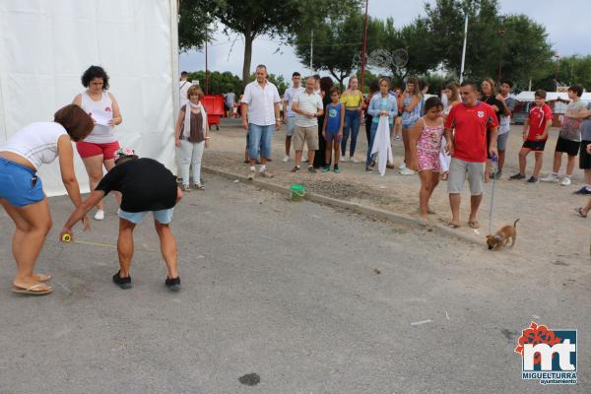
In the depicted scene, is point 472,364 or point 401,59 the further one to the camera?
point 401,59

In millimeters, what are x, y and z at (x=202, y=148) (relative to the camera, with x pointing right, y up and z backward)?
(-1539, 806, -8445)

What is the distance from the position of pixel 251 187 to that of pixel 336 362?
5834mm

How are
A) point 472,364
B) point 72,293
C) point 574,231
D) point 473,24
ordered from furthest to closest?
point 473,24, point 574,231, point 72,293, point 472,364

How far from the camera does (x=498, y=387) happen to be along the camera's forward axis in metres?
3.16

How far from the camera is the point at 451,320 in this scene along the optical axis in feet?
13.3

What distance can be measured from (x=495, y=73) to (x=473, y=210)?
4312 cm

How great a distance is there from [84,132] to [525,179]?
871cm

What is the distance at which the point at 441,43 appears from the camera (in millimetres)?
39688

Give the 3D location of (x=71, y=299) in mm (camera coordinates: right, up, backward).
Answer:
(-1849, -849, -4215)

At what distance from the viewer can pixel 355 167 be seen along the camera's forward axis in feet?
35.8

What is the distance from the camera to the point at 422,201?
6.84m

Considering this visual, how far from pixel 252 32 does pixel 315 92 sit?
14194 mm

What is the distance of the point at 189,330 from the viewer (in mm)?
3742

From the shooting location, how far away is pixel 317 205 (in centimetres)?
784

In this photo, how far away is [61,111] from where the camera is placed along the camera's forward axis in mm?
4195

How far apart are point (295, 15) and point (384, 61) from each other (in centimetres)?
711

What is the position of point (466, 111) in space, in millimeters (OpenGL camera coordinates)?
(2124, 1059, -6352)

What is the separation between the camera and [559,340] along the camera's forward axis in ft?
12.4

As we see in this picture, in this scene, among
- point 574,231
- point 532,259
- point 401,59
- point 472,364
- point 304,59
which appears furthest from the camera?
point 304,59

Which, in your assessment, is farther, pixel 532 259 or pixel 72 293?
pixel 532 259

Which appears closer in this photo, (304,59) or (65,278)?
(65,278)

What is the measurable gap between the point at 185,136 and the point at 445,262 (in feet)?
15.3
